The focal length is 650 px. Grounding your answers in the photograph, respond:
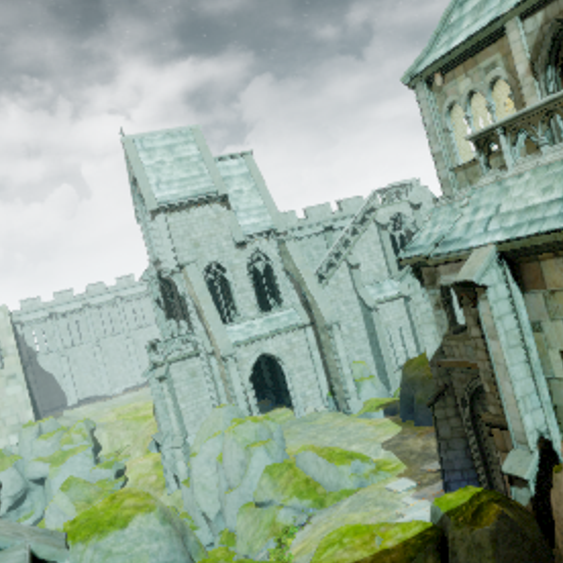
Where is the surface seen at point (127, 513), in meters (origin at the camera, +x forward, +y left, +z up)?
(14.51, 3.36, -5.03)

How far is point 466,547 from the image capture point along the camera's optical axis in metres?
10.4

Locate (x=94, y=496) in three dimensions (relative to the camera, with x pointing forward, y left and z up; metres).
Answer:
(43.67, 12.28, -14.08)

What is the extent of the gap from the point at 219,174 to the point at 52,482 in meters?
30.1

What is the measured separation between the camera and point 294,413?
1786 inches

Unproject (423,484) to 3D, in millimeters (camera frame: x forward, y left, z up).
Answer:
(25352, -5452, -7737)

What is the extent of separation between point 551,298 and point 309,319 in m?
31.0

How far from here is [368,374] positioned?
42.9m

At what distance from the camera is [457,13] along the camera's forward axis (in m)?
19.7

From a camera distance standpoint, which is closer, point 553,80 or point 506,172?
point 506,172

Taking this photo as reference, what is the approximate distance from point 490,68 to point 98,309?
64.5 m

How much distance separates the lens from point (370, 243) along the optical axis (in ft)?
158

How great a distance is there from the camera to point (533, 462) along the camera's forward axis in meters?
13.8

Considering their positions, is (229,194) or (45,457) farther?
(45,457)

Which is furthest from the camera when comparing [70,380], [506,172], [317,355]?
[70,380]

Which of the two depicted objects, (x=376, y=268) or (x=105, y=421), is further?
(x=105, y=421)

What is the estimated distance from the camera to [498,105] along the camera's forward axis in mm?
18059

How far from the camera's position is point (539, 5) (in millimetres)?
15557

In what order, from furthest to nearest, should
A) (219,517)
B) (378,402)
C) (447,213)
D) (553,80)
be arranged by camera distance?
(378,402), (219,517), (447,213), (553,80)

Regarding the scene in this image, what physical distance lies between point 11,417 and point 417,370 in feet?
132

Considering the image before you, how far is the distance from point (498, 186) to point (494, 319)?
3102 mm

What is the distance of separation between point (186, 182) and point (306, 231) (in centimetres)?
1048

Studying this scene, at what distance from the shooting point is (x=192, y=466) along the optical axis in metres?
37.0
